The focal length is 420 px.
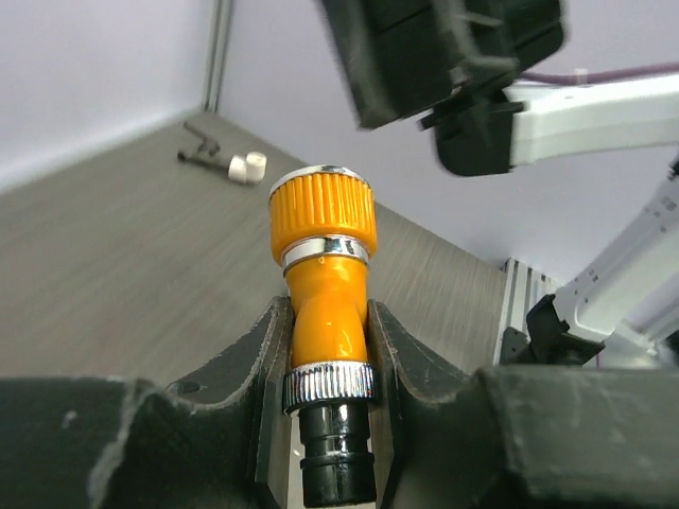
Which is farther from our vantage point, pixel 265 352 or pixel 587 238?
pixel 587 238

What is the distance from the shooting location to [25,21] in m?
0.52

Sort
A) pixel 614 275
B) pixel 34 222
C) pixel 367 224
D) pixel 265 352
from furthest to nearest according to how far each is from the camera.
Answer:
1. pixel 34 222
2. pixel 614 275
3. pixel 367 224
4. pixel 265 352

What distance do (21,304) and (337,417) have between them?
49.8 centimetres

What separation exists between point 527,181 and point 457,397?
78.5 centimetres

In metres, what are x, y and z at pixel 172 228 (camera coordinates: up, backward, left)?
(0.041, -0.604, 0.244)

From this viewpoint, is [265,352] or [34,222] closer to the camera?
[265,352]

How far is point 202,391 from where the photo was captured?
70 mm

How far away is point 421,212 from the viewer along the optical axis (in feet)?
2.81

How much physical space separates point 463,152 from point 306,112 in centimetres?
57.5

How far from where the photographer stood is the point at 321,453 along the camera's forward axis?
91 millimetres

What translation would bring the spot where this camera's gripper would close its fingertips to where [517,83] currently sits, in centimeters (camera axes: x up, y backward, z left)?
(16.2, -19.2, -15.0)

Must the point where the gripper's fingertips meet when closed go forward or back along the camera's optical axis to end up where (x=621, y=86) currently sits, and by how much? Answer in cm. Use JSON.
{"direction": "forward", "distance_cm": 17.0}

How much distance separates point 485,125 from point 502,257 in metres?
0.58

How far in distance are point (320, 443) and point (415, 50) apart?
221mm

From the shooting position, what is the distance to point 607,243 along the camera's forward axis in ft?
2.45

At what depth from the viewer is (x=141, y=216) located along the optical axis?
0.60 m

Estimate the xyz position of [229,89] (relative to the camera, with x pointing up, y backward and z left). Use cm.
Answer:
(35.9, -89.0, 23.8)

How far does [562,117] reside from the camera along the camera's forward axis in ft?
1.06

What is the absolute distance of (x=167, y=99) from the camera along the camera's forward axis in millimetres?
807

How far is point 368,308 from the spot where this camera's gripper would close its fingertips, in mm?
19

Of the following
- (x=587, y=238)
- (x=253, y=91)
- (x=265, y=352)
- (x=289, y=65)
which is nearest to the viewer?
(x=265, y=352)

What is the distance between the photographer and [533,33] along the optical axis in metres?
0.29

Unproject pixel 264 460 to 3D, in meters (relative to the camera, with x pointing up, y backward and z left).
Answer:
(-0.040, -0.080, 0.015)

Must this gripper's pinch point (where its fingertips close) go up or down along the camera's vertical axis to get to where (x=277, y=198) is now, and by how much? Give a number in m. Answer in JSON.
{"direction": "up", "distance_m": 0.038}

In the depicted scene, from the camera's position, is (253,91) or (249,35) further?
(253,91)

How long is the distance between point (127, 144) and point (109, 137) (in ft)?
0.13
